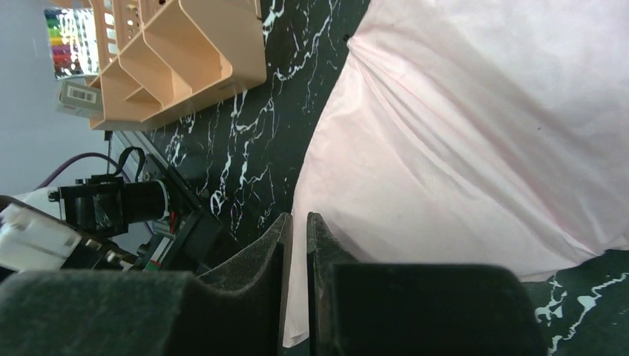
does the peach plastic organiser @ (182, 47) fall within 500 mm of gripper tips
Yes
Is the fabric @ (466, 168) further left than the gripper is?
No
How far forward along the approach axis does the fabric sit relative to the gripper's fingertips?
28 mm
